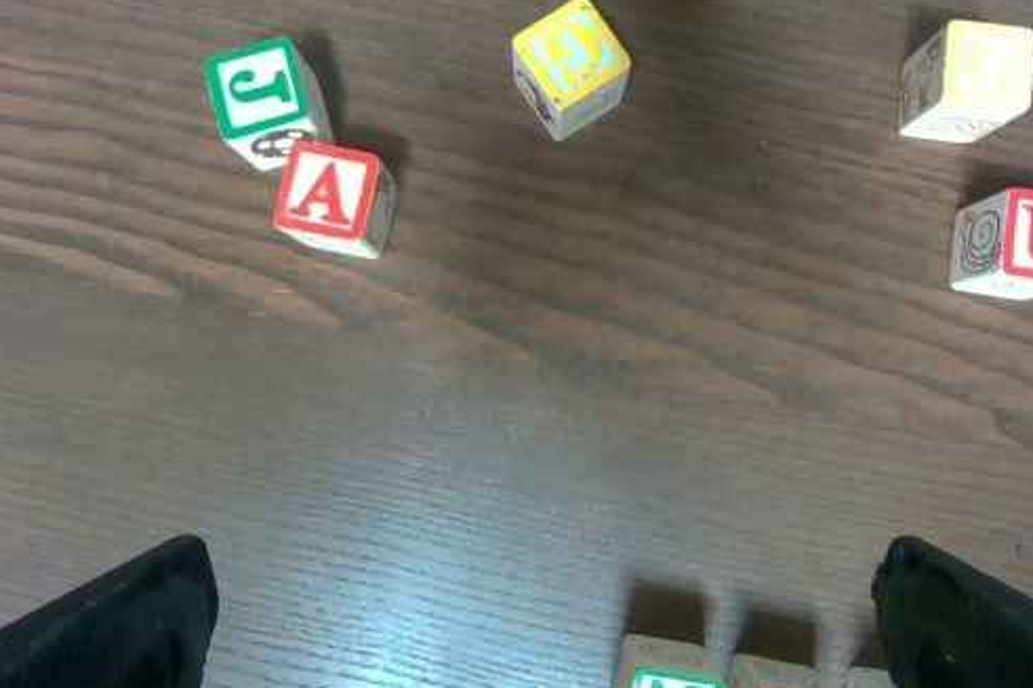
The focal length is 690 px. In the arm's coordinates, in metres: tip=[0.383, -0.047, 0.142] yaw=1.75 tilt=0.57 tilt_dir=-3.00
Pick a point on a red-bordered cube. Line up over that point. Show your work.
Red-bordered cube: at (339, 194)
Spot straight below the gripper: (526, 476)
Error right in the picture ~ -0.062 m
Error up in the picture ~ 0.093 m
Picture right, in the arm's axes = (cos(yaw), sin(yaw)) = (cos(1.75), sin(1.75)) = (-0.178, 0.984)
Picture up, in the arm's axes = (-sin(yaw), cos(yaw)) = (-0.984, -0.178)
Move = error right * picture right + error up * picture up = -0.062 * (-0.178, 0.984) + 0.093 * (-0.984, -0.178) = (-0.080, -0.078) m
Target = tip + move = (0.383, -0.047) + (-0.080, -0.078) = (0.303, -0.125) m
Distance to move = sqrt((-0.080)**2 + (-0.078)**2) = 0.112 m
Lined up before the move (within 0.02 m)? 0.112 >= 0.02, so no
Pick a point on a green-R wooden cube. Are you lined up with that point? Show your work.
Green-R wooden cube: at (261, 78)
Spot straight below the gripper: (526, 476)
Error right in the picture ~ -0.090 m
Error up in the picture ~ 0.132 m
Picture right, in the arm's axes = (cos(yaw), sin(yaw)) = (cos(1.75), sin(1.75)) = (-0.178, 0.984)
Picture up, in the arm's axes = (-sin(yaw), cos(yaw)) = (-0.984, -0.178)
Move = error right * picture right + error up * picture up = -0.090 * (-0.178, 0.984) + 0.132 * (-0.984, -0.178) = (-0.114, -0.112) m
Target = tip + move = (0.383, -0.047) + (-0.114, -0.112) = (0.269, -0.159) m
Distance to move = sqrt((-0.114)**2 + (-0.112)**2) = 0.160 m
Lined up (within 0.02 m)? 0.160 >= 0.02, so no
